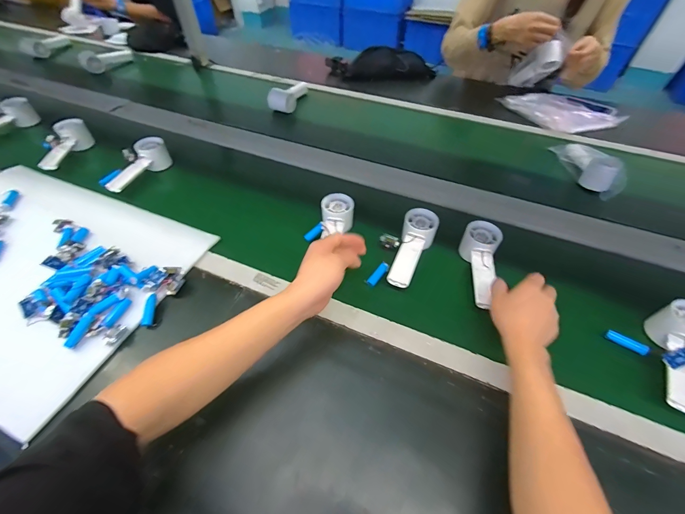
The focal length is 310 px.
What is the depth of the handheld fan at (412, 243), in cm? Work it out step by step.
Edge pixels: (425, 208), (401, 288)
True size ≈ 14.2 cm
Size in pixels = √((425 − 401)² + (288 − 208)²) = 84 px
Distance = focal length × true size / size in pixels = 310 × 14.2 / 84 = 52.4 cm
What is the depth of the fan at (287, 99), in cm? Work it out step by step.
Edge pixels: (268, 93), (307, 93)
True size ≈ 11.5 cm
Size in pixels = 307 − 268 = 39 px
Distance = focal length × true size / size in pixels = 310 × 11.5 / 39 = 91.4 cm
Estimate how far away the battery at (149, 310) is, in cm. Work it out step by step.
Edge pixels: (152, 293), (146, 327)
True size ≈ 5.2 cm
Size in pixels = √((152 − 146)² + (327 − 293)²) = 35 px
Distance = focal length × true size / size in pixels = 310 × 5.2 / 35 = 46.1 cm
